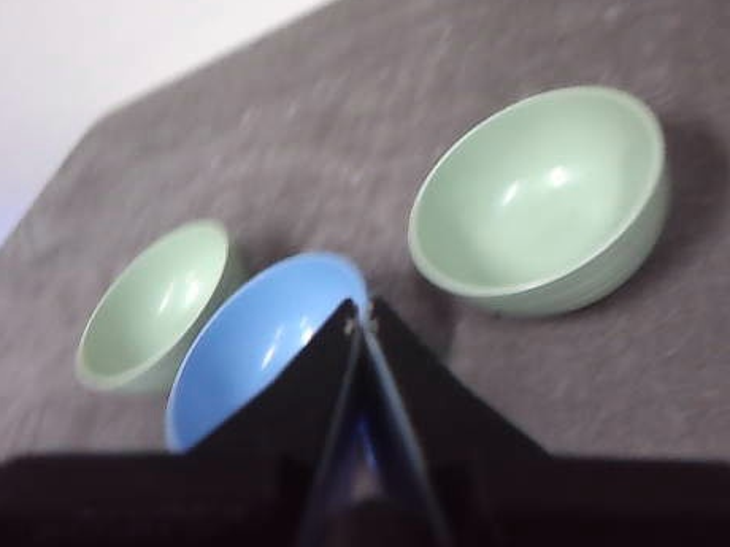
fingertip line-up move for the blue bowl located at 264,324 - 6.2 cm left, then 17.6 cm down.
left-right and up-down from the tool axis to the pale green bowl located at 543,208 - 10.4 cm right, then 9.3 cm down.
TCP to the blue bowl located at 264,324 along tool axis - 27.1 cm.
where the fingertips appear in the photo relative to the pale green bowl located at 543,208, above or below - Below.
